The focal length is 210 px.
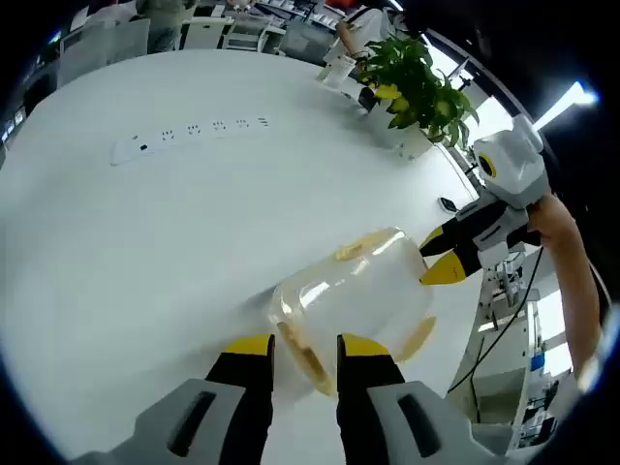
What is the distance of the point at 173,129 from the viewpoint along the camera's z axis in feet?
0.754

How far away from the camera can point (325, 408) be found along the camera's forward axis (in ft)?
0.514

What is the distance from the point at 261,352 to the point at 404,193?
434 millimetres

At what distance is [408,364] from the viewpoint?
217 mm

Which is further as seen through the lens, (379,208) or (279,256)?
(379,208)

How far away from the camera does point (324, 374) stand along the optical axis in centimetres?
11.5

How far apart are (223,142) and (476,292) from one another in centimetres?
65.0

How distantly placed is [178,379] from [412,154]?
0.654 m

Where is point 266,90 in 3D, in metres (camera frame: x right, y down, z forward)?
(-0.096, -0.357, 0.389)

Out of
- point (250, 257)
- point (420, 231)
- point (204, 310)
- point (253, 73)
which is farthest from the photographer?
point (253, 73)

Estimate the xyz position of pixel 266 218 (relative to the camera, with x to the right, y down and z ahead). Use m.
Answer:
(-0.046, -0.024, 0.232)

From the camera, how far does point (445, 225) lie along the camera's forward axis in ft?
0.669

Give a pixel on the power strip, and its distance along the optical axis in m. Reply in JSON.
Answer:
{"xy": [189, 131], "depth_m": 0.241}

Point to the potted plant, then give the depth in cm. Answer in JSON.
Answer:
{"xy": [421, 82], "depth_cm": 31.0}

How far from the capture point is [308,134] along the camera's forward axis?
0.354 metres

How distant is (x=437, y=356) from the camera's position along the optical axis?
0.243 meters

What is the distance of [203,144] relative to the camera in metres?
0.240

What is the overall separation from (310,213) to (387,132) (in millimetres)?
407

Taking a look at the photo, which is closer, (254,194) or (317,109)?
(254,194)
